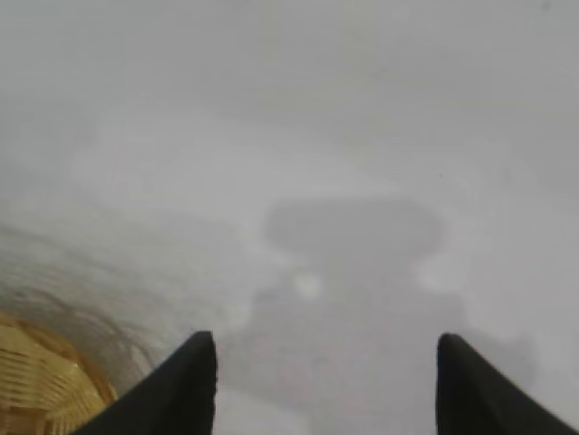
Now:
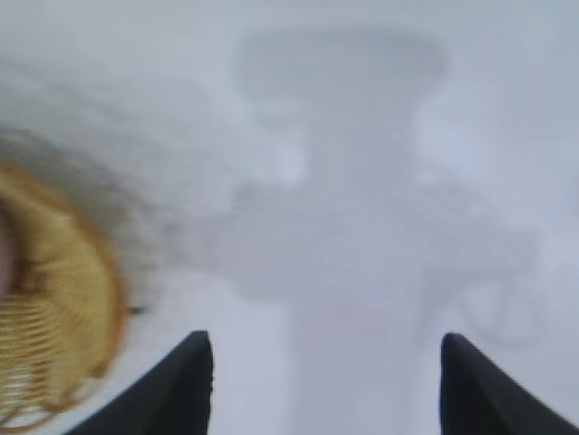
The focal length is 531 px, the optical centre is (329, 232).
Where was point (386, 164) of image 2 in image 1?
[365, 293]
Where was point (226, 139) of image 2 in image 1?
[221, 283]
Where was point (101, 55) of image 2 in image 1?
[114, 221]
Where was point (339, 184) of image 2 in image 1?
[324, 314]
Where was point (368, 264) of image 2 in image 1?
[358, 389]
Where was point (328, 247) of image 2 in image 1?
[318, 376]
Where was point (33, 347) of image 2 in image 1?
out of view
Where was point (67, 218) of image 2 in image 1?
[76, 364]
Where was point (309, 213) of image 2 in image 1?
[299, 344]
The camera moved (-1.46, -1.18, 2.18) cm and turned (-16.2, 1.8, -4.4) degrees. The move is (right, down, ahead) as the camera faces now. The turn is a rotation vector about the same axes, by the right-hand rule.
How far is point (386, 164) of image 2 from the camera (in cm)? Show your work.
Match in image 1: (365, 293)
Lens distortion: small
With the camera's turn undone = (365, 293) rotated by (16.2, -1.8, 4.4) degrees = (349, 144)
Disparity in x = 349 − 386 = -37 px
Pixels from centre = 349 − 329 = 20 px
Depth = (focal length × move right − pixels from centre × move ahead) / disparity = (531 × (-1.46) − 20 × 2.18) / (-37) = (-775.26 − 43.6) / (-37) = -818.86 / (-37) = 22.1 cm
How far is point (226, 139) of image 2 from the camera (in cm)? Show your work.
Match in image 1: (221, 283)
Lens distortion: small
With the camera's turn undone = (221, 283) rotated by (16.2, -1.8, 4.4) degrees = (204, 122)
Disparity in x = 204 − 226 = -22 px
Pixels from centre = 204 − 329 = -125 px
Depth = (focal length × move right − pixels from centre × move ahead) / disparity = (531 × (-1.46) − (-125) × 2.18) / (-22) = (-775.26 − (-272.5)) / (-22) = -502.76 / (-22) = 22.9 cm
